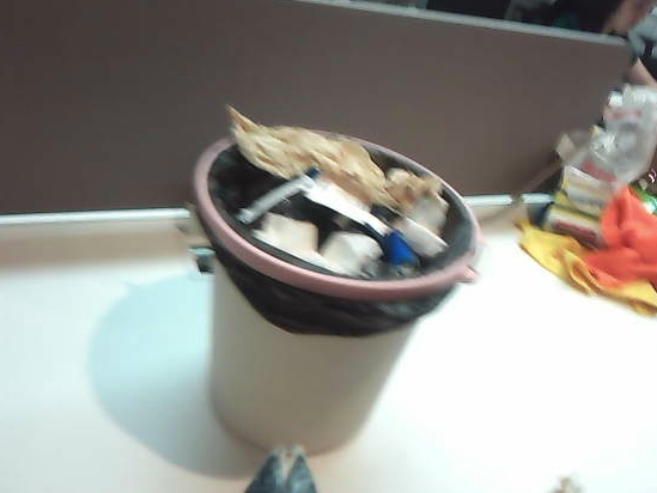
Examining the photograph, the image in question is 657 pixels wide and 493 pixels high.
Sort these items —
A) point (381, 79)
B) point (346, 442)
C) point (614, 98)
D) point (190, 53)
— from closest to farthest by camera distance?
point (346, 442)
point (190, 53)
point (381, 79)
point (614, 98)

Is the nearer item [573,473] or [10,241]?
[573,473]

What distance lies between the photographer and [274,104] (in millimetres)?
775

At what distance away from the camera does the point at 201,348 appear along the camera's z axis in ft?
2.123

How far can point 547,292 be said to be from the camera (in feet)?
2.918

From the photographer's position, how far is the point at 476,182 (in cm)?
103.9

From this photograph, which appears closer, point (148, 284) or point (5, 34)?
point (5, 34)

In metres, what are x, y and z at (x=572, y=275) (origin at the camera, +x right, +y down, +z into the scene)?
(0.418, 0.050, 0.923)

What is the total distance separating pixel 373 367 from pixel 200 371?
0.783ft

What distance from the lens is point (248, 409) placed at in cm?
52.4

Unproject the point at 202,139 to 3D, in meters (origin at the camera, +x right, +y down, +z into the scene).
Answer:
(-0.176, -0.150, 0.769)

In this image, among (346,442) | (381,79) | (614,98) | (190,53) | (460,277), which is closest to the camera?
(460,277)

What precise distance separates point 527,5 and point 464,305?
2928mm

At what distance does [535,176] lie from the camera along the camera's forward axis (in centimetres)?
109.3

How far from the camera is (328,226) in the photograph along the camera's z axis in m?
0.486

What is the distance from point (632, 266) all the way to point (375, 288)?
0.736 meters

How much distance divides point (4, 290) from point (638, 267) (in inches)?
38.02

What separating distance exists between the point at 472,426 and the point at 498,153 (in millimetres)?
560

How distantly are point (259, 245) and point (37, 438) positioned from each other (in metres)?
0.315

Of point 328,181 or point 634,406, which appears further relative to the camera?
point 634,406

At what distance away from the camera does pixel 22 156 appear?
696 mm

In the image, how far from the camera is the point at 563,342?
2.595ft

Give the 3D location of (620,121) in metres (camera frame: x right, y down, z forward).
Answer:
(0.546, -0.234, 1.016)
